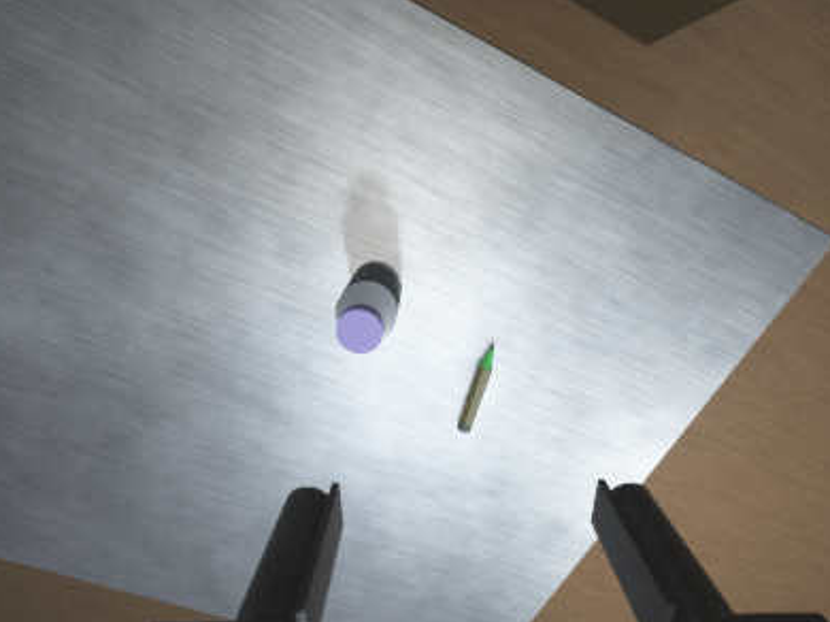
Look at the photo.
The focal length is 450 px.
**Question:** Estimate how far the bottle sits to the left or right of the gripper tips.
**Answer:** 0.048 meters left

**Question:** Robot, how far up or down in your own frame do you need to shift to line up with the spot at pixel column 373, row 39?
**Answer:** 0.163 meters up

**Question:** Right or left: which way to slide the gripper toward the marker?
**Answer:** right

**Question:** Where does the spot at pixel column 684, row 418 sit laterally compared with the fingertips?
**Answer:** 0.248 meters right

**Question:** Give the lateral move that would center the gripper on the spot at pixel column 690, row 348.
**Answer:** 0.236 meters right

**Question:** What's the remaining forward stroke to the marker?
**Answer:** about 0.284 meters

